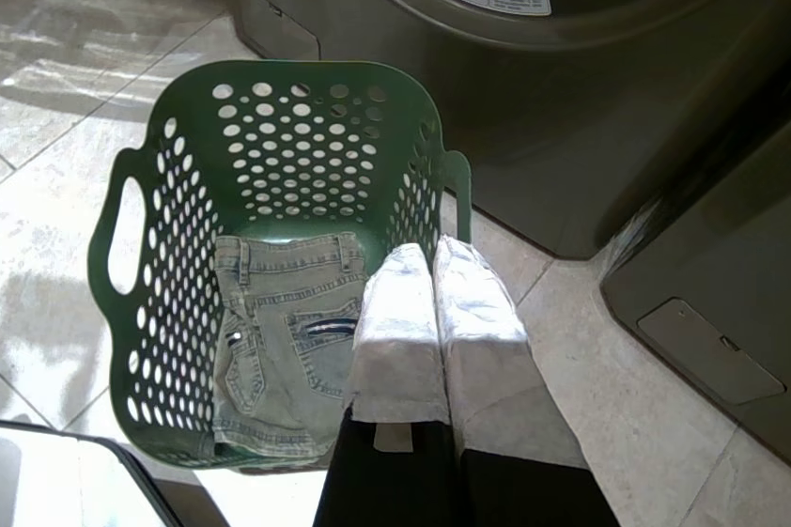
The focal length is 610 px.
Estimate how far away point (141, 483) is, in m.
0.51
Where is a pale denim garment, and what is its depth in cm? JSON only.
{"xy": [291, 285], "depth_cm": 77.0}
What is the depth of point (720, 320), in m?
0.69
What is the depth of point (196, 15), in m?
0.99
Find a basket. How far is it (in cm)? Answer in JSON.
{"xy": [291, 153], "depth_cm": 72.3}
